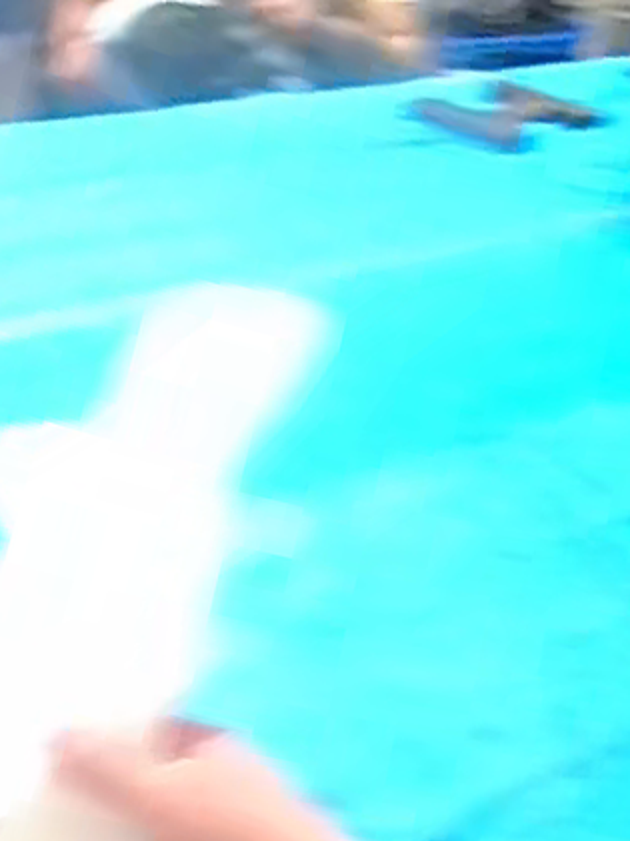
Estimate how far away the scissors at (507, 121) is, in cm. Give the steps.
Opposite edges: (409, 107), (604, 121)
True size parallel to the image plane: about 23.7 cm
Apparent size = sqrt((604 - 409)^2 + (121 - 107)^2) = 196 px
Focal length: about 1330 px
Depth = focal length * true size / apparent size = 1330 * 23.7 / 196 = 160.8 cm
